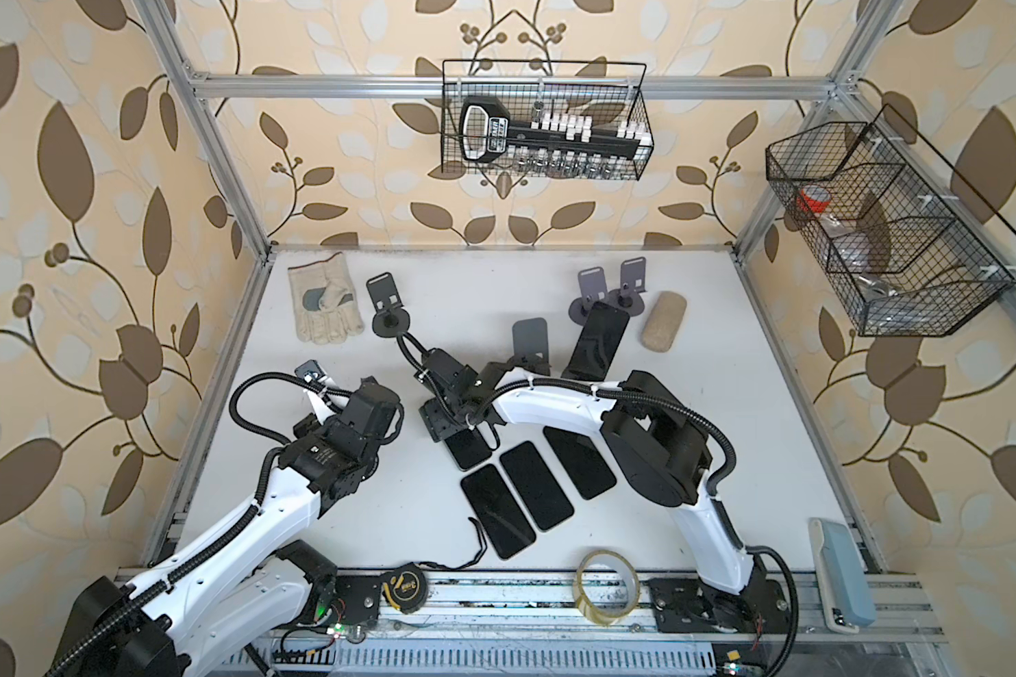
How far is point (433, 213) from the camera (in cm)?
117.9
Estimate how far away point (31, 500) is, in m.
0.642
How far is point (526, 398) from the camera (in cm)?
63.9
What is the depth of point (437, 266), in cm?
121.8
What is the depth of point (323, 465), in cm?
57.9
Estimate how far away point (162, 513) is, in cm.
89.4
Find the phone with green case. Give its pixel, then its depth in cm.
(524, 465), 88.9 cm
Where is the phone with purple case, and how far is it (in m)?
(498, 513), 1.048 m
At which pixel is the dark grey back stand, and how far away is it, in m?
(391, 319), 1.097 m
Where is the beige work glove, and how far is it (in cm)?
(323, 293), 112.7 cm
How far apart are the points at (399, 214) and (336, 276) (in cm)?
20.8
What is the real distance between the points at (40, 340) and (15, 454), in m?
0.139
